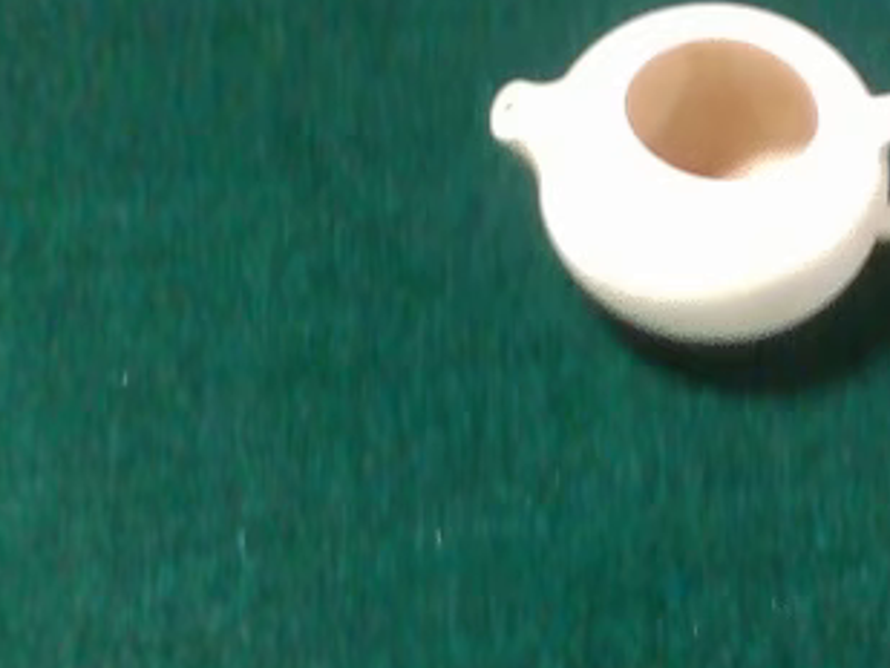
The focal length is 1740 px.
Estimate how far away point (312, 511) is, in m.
0.407
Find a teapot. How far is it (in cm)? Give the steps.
Position in the image: (712, 177)
Edge pixels: (558, 253), (869, 89)
Apparent size = √((869 - 558)² + (253 - 89)²) = 352 px
Real size ≈ 8.3 cm
Distance = focal length · real size / apparent size = 1740 · 8.3 / 352 = 41.0 cm
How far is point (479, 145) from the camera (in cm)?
47.3
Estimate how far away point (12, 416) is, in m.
0.420
